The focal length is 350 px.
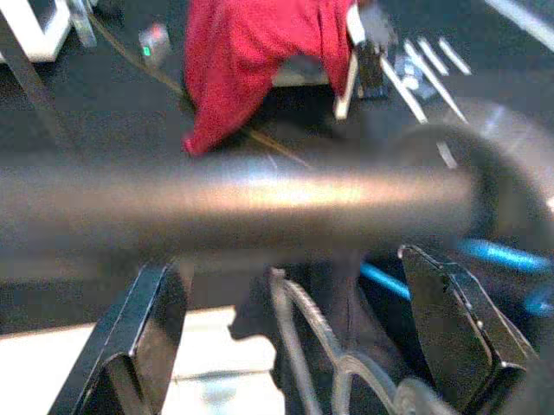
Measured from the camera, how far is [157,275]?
0.277 feet

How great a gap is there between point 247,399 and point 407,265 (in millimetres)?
812

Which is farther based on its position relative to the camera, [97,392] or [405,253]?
[405,253]

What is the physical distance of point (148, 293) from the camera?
0.078 meters

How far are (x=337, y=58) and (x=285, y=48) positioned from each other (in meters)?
0.151

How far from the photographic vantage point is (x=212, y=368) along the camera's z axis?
2.697ft

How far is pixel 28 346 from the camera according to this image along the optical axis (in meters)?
0.818

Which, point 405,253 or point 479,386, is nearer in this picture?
point 479,386

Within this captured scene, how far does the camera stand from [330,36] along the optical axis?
0.961 m

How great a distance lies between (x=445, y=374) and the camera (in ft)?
0.264

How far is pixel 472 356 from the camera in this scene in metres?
0.072

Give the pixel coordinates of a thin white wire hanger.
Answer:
(318, 324)

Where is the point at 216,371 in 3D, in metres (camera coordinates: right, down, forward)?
(-0.148, 0.376, 0.820)

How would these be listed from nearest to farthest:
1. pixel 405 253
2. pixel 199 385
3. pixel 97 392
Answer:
pixel 97 392
pixel 405 253
pixel 199 385

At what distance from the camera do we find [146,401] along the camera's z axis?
0.244ft

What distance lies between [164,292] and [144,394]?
0.068ft

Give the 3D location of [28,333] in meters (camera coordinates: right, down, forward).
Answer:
(-0.596, 0.293, 0.835)

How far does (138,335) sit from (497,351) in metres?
0.069
